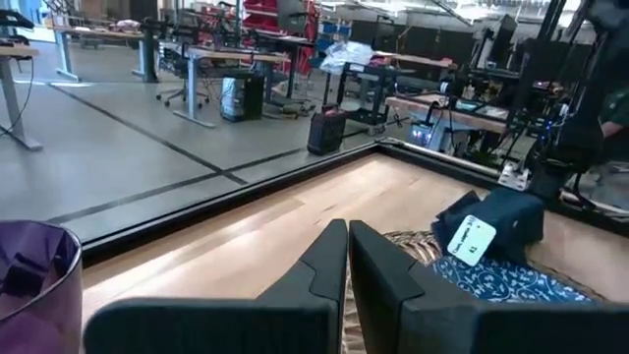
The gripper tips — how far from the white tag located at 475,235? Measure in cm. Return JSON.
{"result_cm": 32.4}

